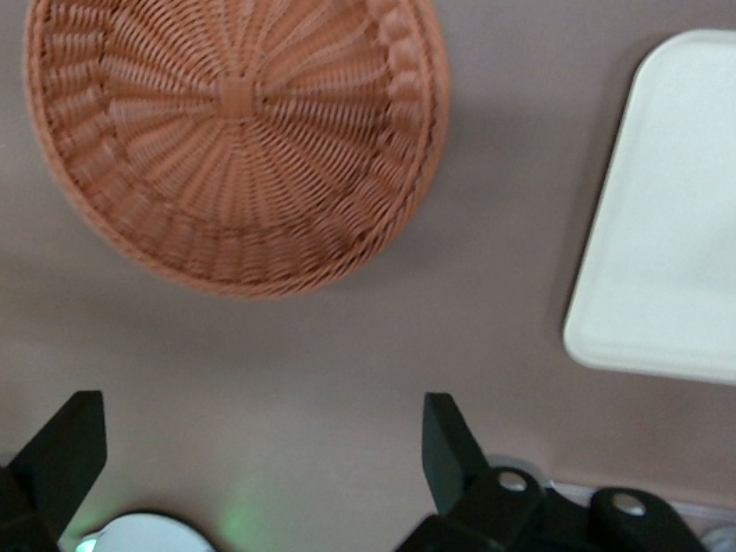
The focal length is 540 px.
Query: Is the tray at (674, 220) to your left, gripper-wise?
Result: no
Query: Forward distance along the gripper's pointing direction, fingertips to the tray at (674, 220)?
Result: Roughly 9.7 inches ahead of the tips.
